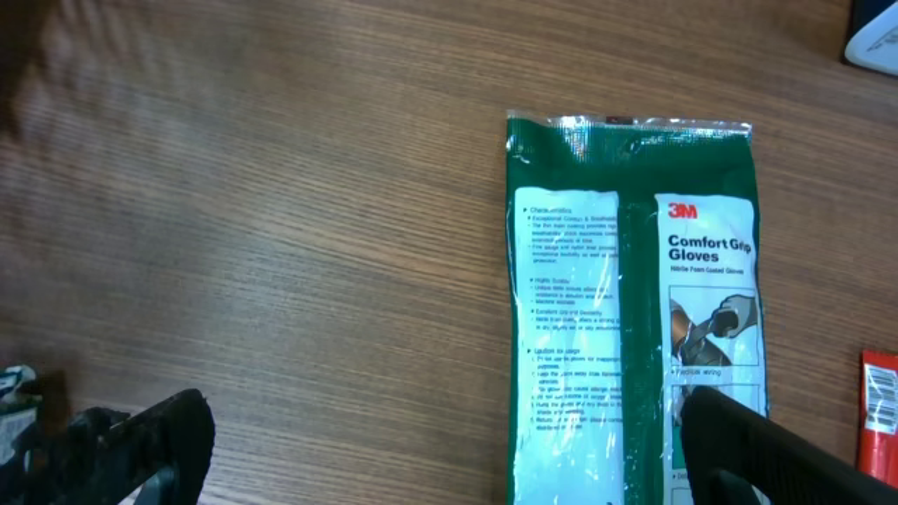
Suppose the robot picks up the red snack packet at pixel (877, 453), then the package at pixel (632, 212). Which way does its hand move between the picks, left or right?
left
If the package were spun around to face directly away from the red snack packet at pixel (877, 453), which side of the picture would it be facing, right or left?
left
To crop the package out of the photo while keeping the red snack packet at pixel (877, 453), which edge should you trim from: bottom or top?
top
